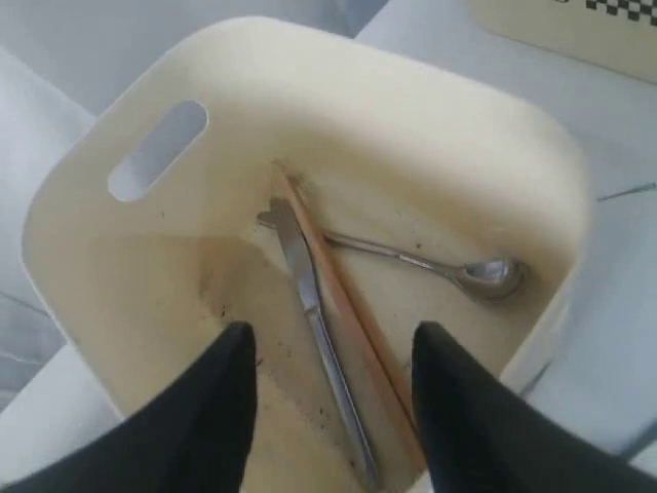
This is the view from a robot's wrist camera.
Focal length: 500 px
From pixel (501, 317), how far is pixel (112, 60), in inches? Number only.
12.9
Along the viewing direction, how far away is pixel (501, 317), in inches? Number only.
11.6
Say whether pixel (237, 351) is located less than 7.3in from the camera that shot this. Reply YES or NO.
YES.
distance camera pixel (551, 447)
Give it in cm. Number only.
6.9
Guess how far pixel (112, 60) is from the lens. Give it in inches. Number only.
15.0
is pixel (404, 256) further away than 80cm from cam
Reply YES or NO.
NO.
